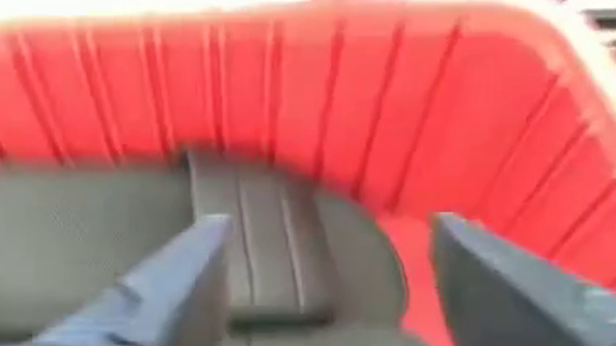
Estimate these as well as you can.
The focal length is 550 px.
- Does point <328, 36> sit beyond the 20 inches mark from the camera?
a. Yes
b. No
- b.
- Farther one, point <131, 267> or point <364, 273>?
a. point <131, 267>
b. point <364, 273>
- b.
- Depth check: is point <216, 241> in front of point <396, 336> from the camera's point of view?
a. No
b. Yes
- b.
